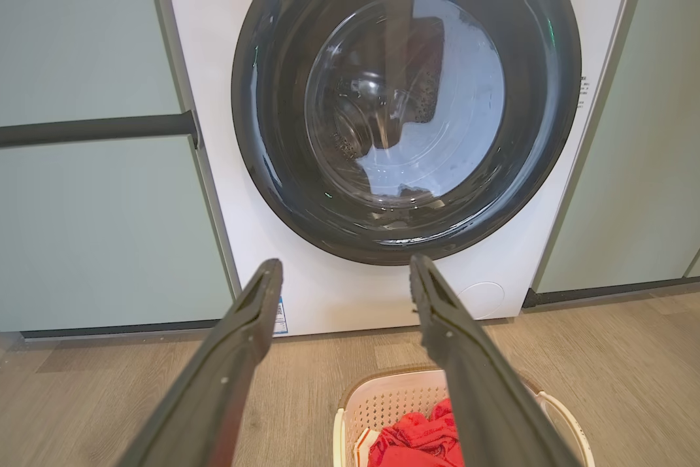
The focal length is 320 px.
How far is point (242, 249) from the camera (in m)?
0.573
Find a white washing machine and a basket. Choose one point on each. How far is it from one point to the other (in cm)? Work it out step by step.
White washing machine: at (395, 110), depth ≈ 49.4 cm
Basket: at (400, 391), depth ≈ 50.3 cm
Difference in the image plane ≈ 43.9 cm
Depth difference = 50.3 − 49.4 = 0.9 cm
Straight-line distance = √(difference in the image plane² + depth difference²) = √(43.9² + 0.9²) = 43.9 cm
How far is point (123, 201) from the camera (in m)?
0.512
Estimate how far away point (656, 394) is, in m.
0.596
